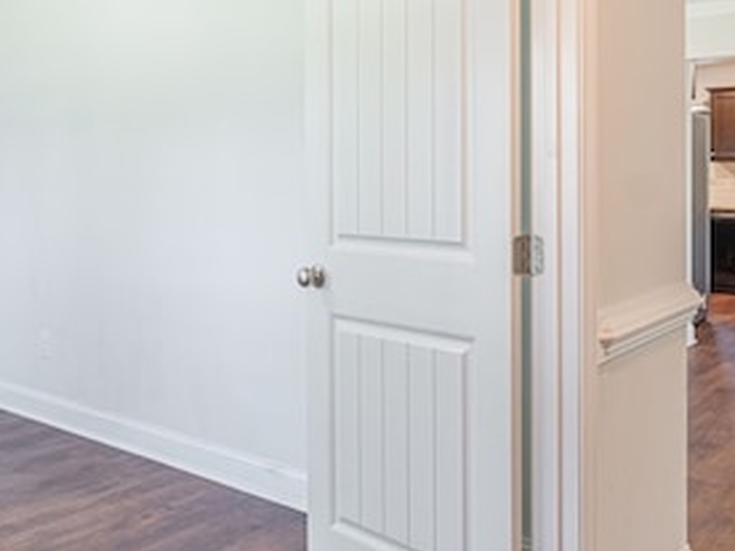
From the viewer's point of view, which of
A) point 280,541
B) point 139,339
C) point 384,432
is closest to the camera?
point 384,432

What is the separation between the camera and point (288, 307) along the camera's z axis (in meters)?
2.88

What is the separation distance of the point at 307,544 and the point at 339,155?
1.23m

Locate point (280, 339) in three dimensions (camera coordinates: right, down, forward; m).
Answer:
(-0.30, 0.22, 2.93)

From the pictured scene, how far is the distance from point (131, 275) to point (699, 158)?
4.53m

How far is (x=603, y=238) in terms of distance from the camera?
1.70 meters

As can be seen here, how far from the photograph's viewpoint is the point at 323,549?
2.26m

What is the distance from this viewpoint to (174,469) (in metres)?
3.36

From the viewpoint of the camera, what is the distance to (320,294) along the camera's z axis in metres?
2.15

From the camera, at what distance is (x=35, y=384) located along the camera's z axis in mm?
4140

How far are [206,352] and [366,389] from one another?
134cm

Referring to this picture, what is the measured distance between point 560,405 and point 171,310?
2097 mm

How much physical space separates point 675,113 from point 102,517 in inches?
94.1

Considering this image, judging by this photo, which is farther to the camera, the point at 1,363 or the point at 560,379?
the point at 1,363

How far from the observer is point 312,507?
2.28 m

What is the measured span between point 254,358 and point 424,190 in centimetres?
143

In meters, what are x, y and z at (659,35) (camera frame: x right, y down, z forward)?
(0.77, -0.63, 1.88)

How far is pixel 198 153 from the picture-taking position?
10.4 ft

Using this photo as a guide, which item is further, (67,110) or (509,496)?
(67,110)

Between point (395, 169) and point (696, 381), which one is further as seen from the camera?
point (696, 381)

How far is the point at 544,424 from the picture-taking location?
66.2 inches

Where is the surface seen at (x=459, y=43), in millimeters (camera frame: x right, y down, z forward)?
(216, -534, 1702)

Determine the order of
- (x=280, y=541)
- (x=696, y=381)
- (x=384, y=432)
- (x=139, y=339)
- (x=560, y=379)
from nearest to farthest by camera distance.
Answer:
(x=560, y=379), (x=384, y=432), (x=280, y=541), (x=139, y=339), (x=696, y=381)
